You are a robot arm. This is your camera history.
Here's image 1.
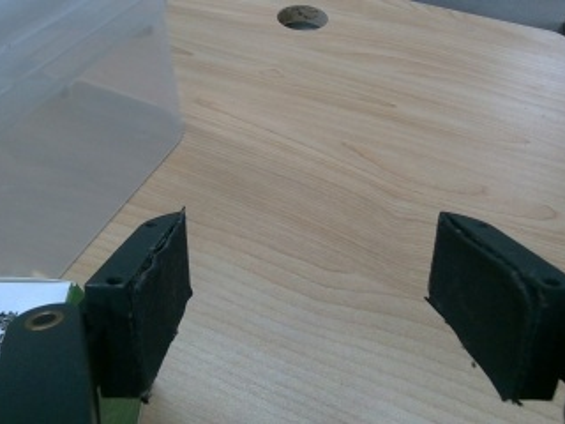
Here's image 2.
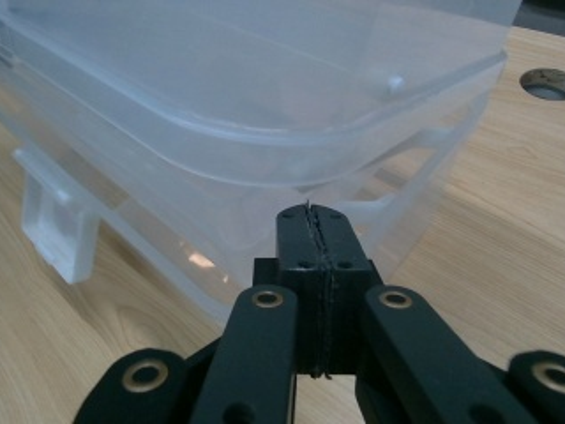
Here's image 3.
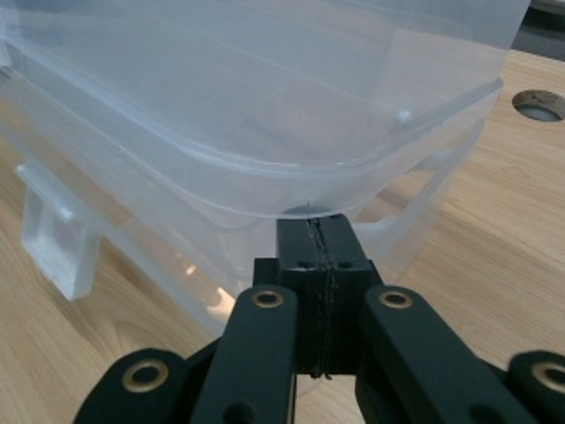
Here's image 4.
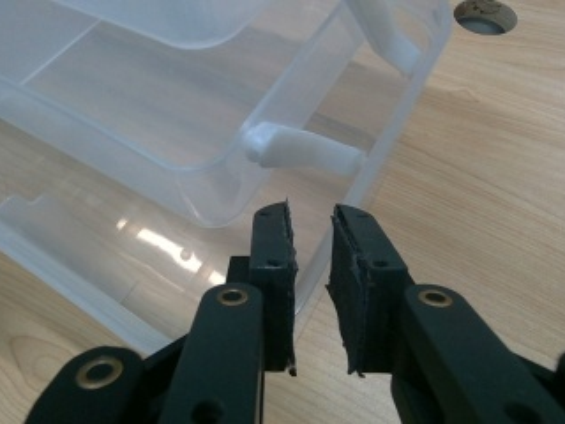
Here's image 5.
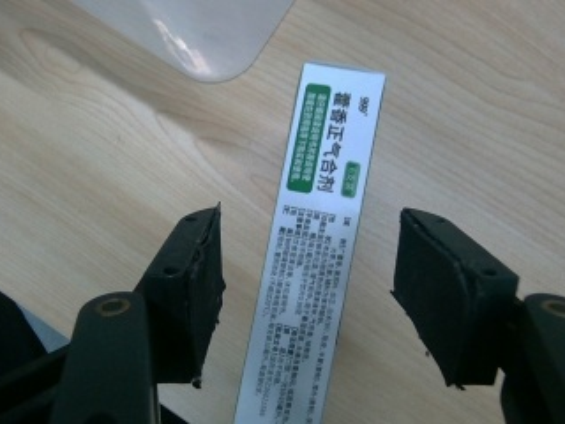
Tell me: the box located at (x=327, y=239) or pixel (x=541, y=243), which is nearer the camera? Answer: The box located at (x=327, y=239)
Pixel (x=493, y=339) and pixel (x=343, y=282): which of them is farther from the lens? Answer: Pixel (x=343, y=282)
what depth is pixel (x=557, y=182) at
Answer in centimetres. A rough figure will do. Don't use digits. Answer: Twenty-two centimetres
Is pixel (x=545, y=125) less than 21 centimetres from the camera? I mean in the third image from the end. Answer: No
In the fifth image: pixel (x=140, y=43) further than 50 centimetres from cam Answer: No
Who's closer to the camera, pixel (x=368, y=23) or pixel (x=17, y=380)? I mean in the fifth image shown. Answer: Pixel (x=17, y=380)
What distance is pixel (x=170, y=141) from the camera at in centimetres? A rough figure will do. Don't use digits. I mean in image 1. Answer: Twenty-five centimetres
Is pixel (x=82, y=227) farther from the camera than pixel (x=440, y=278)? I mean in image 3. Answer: No
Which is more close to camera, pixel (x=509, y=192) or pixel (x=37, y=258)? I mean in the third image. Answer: Pixel (x=37, y=258)
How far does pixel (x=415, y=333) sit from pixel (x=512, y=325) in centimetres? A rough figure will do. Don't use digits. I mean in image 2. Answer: Twenty centimetres
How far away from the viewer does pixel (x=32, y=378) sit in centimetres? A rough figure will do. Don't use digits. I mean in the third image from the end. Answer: Twenty-three centimetres
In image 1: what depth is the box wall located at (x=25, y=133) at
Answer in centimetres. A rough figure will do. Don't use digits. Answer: Fifteen centimetres
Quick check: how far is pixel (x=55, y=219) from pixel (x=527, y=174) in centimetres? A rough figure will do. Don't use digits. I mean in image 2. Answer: Thirty-two centimetres
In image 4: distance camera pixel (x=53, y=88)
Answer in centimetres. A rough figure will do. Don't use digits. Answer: Twenty-nine centimetres
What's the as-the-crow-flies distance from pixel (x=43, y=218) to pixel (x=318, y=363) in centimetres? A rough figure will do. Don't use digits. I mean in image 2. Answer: Twenty-one centimetres
